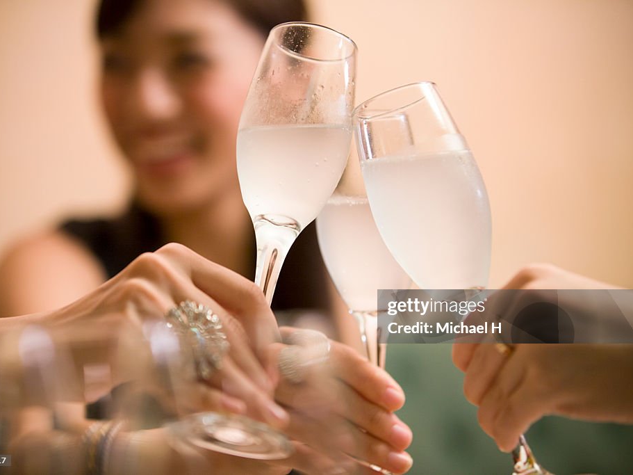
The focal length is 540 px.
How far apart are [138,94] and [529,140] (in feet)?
3.39

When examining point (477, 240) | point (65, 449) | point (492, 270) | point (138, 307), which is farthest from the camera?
point (492, 270)

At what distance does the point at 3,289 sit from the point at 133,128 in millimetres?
540

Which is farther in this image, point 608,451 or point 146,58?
point 146,58

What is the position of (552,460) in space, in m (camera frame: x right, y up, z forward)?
(0.50, -0.48, 1.15)

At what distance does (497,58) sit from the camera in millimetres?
1436

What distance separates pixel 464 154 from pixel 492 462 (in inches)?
37.7

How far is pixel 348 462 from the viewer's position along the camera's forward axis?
0.76ft

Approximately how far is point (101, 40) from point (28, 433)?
1.50 meters

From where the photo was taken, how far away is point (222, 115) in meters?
1.32

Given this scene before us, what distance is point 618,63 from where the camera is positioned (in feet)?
4.82

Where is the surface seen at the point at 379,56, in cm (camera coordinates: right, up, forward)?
(16, 47, 141)

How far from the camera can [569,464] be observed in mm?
1148

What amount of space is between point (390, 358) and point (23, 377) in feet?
3.44

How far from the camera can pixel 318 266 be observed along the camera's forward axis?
4.52 ft

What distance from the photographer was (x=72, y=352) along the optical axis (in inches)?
9.4

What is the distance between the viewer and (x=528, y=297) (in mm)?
408

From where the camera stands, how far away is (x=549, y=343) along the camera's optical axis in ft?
1.18

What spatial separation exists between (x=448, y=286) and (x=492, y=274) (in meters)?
1.04

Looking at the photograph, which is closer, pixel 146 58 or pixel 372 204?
pixel 372 204

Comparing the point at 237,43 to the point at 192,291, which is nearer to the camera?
the point at 192,291

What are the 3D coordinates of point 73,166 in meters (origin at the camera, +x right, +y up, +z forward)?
(-0.67, 0.20, 1.47)

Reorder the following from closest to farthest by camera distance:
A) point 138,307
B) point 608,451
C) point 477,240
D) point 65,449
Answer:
point 65,449
point 138,307
point 477,240
point 608,451
